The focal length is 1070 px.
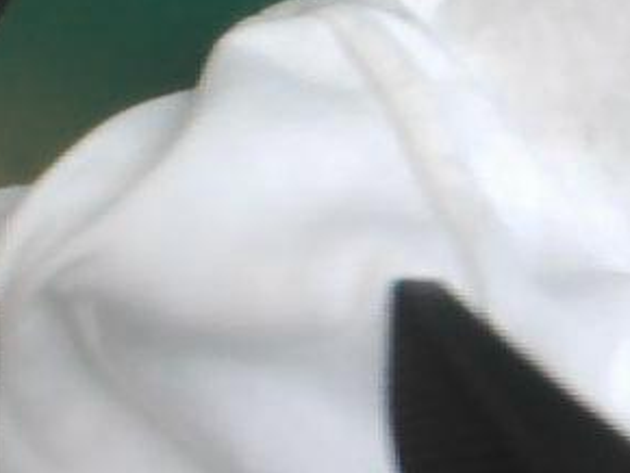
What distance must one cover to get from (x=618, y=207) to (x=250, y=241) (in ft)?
0.242

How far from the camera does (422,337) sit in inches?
4.27

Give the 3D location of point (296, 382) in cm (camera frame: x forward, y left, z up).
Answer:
(22.3, 0.4, -2.9)

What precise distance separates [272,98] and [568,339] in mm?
75

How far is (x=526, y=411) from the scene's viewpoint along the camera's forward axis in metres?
0.093

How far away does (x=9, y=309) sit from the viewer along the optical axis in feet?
0.733

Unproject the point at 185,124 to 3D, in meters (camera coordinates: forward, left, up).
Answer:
(0.227, 0.027, 0.024)

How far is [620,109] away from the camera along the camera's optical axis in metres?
0.227

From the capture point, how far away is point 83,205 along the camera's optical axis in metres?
0.226

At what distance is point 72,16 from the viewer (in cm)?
24.0

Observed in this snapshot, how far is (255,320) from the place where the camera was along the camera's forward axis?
0.218 m

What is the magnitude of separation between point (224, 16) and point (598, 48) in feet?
0.261

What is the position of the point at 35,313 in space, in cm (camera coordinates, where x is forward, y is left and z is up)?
(22.3, 5.8, -1.6)

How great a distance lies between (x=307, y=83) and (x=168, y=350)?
0.063 metres

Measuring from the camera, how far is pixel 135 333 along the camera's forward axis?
0.221 meters

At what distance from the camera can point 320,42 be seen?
23.0cm

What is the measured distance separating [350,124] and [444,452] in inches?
5.07

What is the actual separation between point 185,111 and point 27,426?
0.073m
